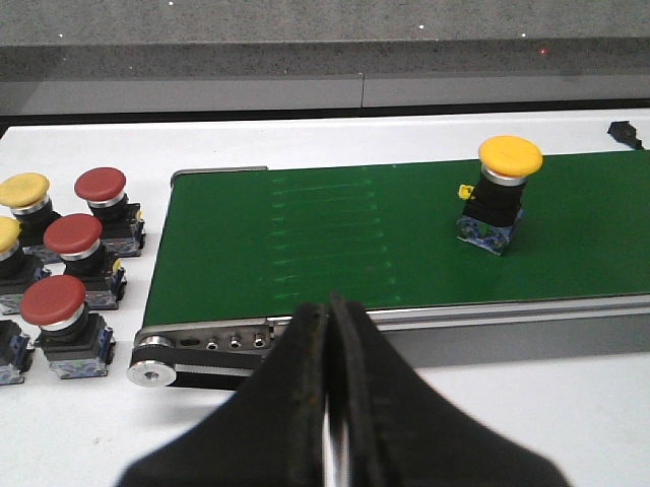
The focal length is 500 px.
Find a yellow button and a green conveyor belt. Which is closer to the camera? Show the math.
Yellow button: pixel (513, 156), depth ≈ 30.9 cm
Green conveyor belt: pixel (258, 242), depth ≈ 35.6 cm
Comparison: 30.9 < 35.6
Closer: yellow button
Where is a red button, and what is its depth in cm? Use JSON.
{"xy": [53, 298], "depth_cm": 31.2}
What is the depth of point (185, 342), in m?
0.307
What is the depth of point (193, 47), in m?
0.528
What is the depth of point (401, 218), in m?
0.373
